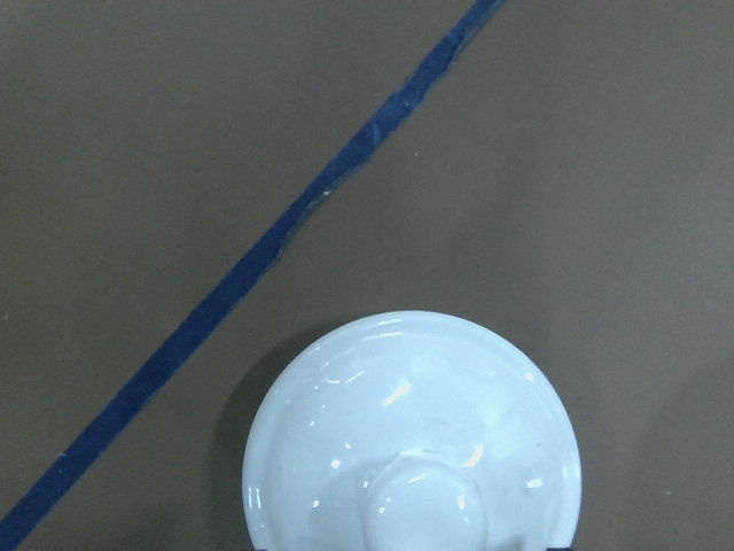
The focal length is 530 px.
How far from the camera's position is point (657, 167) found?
0.188 metres

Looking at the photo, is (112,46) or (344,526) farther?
(112,46)

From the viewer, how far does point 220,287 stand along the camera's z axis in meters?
0.184

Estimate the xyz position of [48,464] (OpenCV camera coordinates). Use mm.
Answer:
(-109, 64, 181)

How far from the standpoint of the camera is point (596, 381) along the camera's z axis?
18.3 cm

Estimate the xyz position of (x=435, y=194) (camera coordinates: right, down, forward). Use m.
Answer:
(0.024, -0.029, 0.186)

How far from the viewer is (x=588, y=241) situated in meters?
0.186

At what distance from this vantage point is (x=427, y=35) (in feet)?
0.623

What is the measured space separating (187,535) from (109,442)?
0.041m

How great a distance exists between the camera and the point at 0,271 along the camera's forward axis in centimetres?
18.4

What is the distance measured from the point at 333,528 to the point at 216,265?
9.5 centimetres

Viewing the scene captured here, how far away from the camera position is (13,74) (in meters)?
0.188

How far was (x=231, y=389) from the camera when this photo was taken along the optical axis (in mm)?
182

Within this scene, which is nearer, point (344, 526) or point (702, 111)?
point (344, 526)

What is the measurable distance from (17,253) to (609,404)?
0.693 ft

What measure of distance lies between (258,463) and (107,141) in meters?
0.122

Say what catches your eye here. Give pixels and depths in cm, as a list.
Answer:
- lid (413, 436): 17.1 cm
